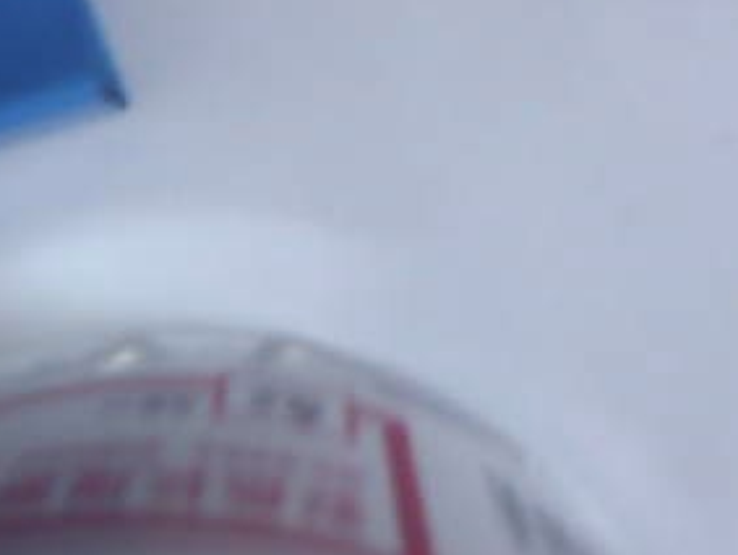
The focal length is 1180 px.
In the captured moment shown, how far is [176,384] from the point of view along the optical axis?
9.7cm

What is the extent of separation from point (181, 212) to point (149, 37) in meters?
0.015

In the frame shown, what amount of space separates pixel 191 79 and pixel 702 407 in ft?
0.173

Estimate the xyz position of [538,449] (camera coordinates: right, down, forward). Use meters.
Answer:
(0.015, 0.015, 0.108)

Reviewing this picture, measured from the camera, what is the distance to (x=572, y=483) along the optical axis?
10.9 centimetres

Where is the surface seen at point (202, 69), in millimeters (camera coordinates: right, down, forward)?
(-14, -17, 97)

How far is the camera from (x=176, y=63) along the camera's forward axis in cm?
9.7

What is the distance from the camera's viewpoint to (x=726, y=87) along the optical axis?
0.329 ft

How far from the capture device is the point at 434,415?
0.106 m

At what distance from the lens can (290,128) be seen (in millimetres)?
99

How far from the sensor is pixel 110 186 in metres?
0.099

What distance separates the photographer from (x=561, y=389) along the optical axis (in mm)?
106

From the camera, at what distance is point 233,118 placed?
9.8cm

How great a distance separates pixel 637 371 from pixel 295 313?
0.099 ft

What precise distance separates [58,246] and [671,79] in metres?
0.053

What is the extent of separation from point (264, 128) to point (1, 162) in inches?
0.90

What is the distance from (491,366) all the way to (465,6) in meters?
0.031

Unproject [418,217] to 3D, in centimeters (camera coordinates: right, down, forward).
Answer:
(0.4, -0.5, 10.2)
